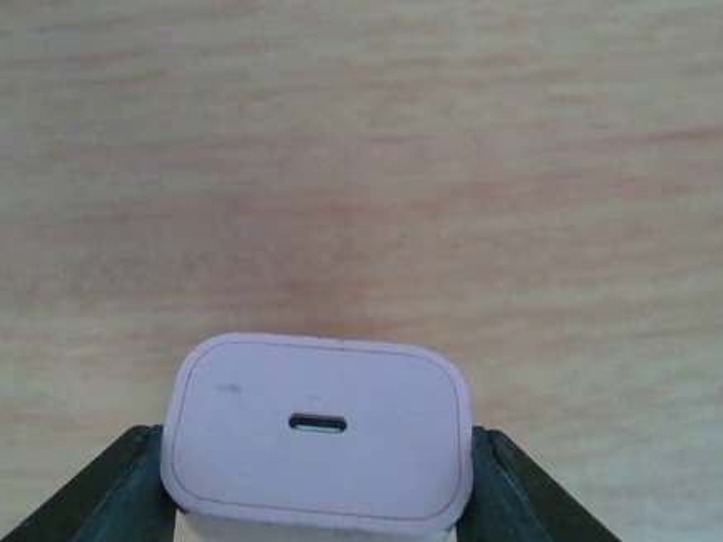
Distance of the small pink charger plug at x=318, y=428 relative to the point at x=627, y=121, in millimetres? Just the number.
91
Distance of the point at x=531, y=366 relative to the point at x=647, y=504, in millimetres? Just the number.
37
Distance of the point at x=268, y=233 relative to the point at x=167, y=75, in millimetres? Just the number.
40
Distance of the point at x=5, y=200 relative to the point at x=520, y=134, in millimetres? Just the number.
111
Depth reading at the small pink charger plug at x=318, y=428, in millimetres? Just the number.
91
